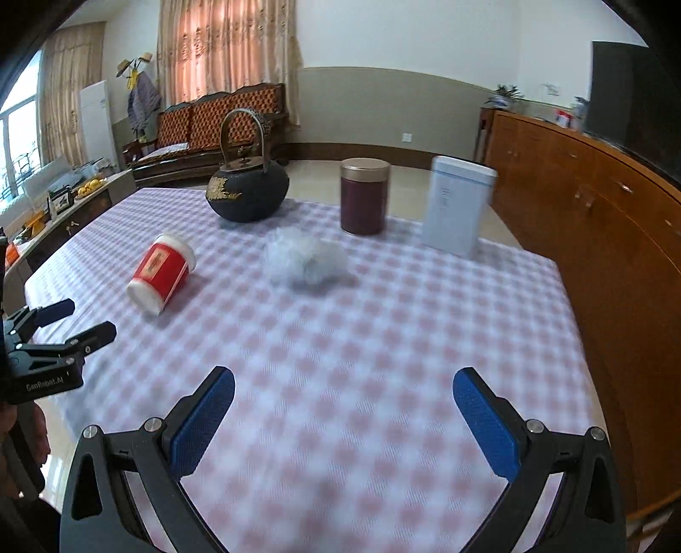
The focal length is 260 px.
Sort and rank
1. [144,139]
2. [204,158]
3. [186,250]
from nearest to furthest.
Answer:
[186,250], [204,158], [144,139]

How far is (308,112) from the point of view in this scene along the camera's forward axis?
6.711 ft

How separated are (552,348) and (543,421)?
9.5cm

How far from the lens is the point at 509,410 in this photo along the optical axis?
7.0 cm

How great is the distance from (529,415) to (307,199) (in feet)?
5.495

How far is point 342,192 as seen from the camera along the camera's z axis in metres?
0.346

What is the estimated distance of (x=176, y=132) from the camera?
6.550 feet

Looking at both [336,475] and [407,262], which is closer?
[336,475]

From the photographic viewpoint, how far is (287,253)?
0.260 meters

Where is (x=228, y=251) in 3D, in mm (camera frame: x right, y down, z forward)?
(-163, -59, 343)

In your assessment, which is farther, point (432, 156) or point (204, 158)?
point (432, 156)

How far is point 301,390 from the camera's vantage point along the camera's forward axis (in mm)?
194

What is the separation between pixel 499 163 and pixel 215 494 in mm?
2107

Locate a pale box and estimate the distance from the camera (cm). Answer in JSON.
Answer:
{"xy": [457, 203], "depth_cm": 29.6}

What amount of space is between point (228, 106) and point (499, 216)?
2.553 meters

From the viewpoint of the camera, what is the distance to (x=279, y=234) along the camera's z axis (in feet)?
0.873

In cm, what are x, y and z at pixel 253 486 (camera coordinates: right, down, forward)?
(-6.1, 13.1, 13.3)

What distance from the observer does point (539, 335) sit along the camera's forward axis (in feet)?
0.750

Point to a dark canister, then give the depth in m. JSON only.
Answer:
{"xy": [364, 195], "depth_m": 0.331}
